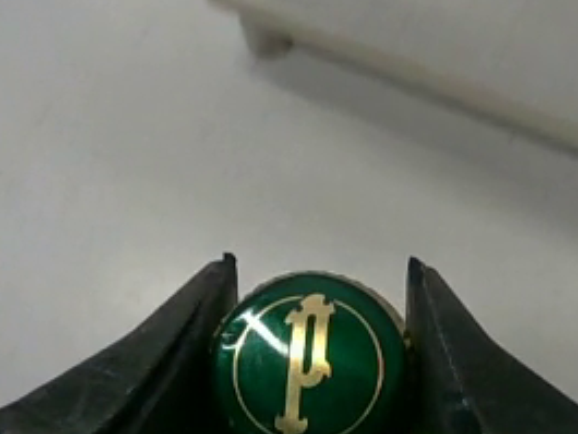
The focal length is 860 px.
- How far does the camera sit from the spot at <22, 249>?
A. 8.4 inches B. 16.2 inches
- B
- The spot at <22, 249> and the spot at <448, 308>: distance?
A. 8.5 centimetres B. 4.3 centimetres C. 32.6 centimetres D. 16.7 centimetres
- C
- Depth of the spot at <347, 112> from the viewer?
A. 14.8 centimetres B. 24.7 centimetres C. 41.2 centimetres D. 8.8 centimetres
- C
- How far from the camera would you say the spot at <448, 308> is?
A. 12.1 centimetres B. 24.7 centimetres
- A
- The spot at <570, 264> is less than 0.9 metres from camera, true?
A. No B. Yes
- B
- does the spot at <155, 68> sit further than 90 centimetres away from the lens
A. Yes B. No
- B
